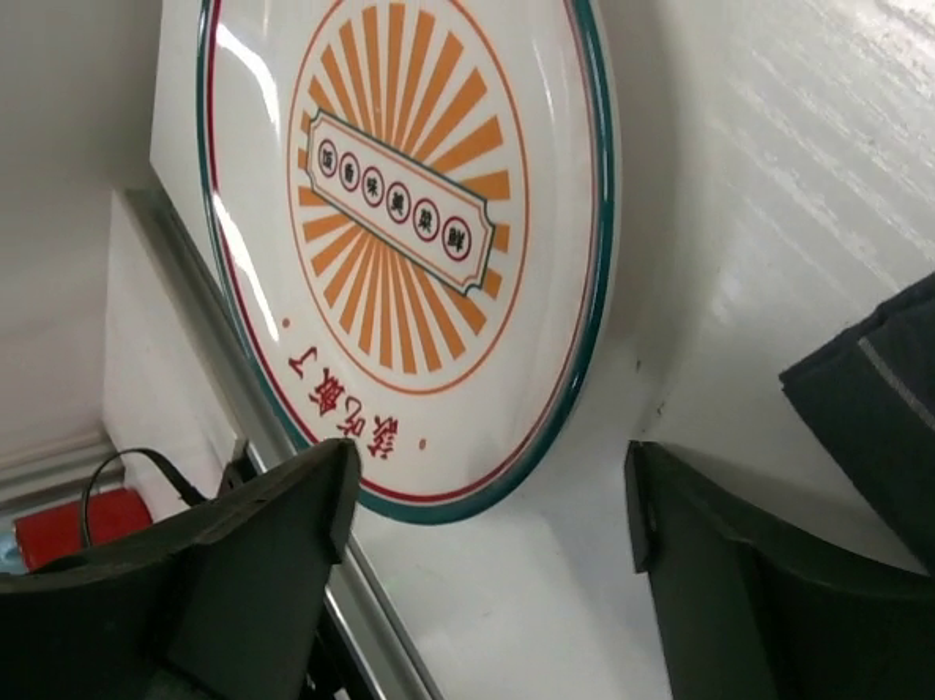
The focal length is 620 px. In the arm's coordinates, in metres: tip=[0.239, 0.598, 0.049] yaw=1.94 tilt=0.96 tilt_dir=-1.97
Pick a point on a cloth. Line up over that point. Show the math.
Cloth: at (901, 394)
Where the gripper would land: (523, 441)
Gap right in the image ≈ 0.080 m
Gap up in the image ≈ 0.028 m
Image right, in the arm's axes = (cos(yaw), sin(yaw)) = (cos(1.94), sin(1.94)) = (-0.361, 0.933)
Image up, in the arm's axes = (-sin(yaw), cos(yaw)) = (-0.933, -0.361)
Move = gap right · image right + gap up · image up = 0.080 · (-0.361, 0.933) + 0.028 · (-0.933, -0.361) = (-0.055, 0.065) m
Target = tip + move = (0.239, 0.598) + (-0.055, 0.065) = (0.184, 0.663) m
Length of the move = √((-0.055)² + 0.065²) = 0.085 m
Lined up to begin with (within 0.02 m)? 0.085 ≥ 0.02, so no
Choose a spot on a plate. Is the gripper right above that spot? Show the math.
Plate: at (407, 158)
Where the gripper would land: (523, 441)
Gap right in the image ≈ -0.061 m
Gap up in the image ≈ 0.071 m
Image right, in the arm's axes = (cos(yaw), sin(yaw)) = (cos(1.94), sin(1.94)) = (-0.361, 0.933)
Image up, in the arm's axes = (-sin(yaw), cos(yaw)) = (-0.933, -0.361)
Move = gap right · image right + gap up · image up = -0.061 · (-0.361, 0.933) + 0.071 · (-0.933, -0.361) = (-0.044, -0.083) m
Target = tip + move = (0.239, 0.598) + (-0.044, -0.083) = (0.195, 0.515) m
Length of the move = √((-0.044)² + (-0.083)²) = 0.094 m
Lined up (within 0.02 m)? 0.094 ≥ 0.02, so no
